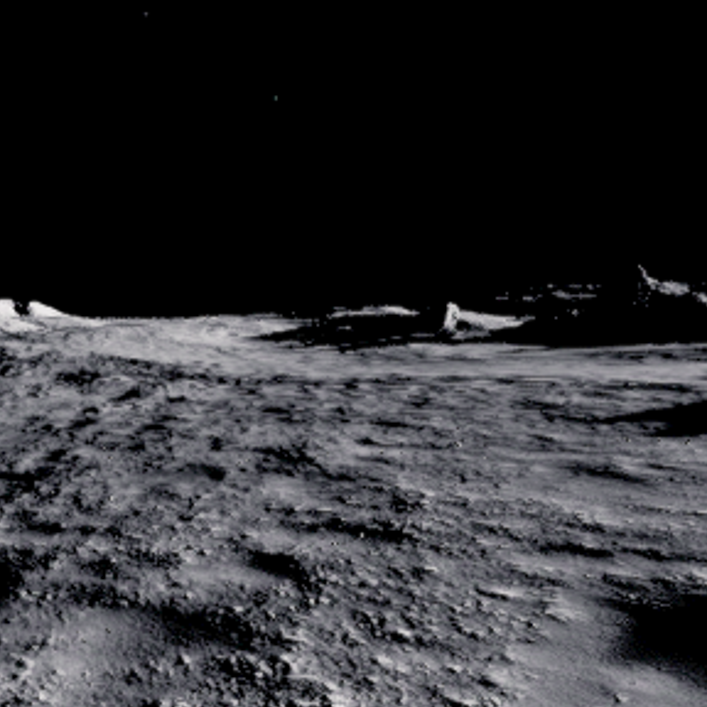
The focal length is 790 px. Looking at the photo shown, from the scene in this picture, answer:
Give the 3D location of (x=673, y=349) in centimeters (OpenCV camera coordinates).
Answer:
(1276, -16, 3661)

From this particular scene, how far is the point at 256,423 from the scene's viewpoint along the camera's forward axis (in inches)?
517

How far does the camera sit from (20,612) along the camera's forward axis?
4.45 m

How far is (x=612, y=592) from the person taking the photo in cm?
493

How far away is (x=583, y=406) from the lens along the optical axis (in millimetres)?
14008

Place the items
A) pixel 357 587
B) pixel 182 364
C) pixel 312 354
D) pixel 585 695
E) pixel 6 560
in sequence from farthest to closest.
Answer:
1. pixel 312 354
2. pixel 182 364
3. pixel 6 560
4. pixel 357 587
5. pixel 585 695

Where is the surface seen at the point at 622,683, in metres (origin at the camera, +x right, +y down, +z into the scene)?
(1.09, 1.42, 3.77)

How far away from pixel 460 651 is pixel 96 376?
2317 cm

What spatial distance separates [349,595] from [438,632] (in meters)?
0.70

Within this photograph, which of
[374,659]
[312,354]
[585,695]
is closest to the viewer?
[585,695]

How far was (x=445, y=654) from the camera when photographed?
4028mm

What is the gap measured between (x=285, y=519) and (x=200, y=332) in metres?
48.0

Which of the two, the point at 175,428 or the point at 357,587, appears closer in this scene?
the point at 357,587

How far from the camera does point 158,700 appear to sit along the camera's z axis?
135 inches

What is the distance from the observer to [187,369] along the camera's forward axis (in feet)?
92.3

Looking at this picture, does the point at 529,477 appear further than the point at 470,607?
Yes

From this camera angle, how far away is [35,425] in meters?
14.6

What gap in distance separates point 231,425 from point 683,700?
9910 millimetres

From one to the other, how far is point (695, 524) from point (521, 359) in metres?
28.5

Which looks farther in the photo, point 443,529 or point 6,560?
point 443,529

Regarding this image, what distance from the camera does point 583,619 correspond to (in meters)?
4.51

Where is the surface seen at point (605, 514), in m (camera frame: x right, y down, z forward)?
(1.86, 1.26, 6.77)

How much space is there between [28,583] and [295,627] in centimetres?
197
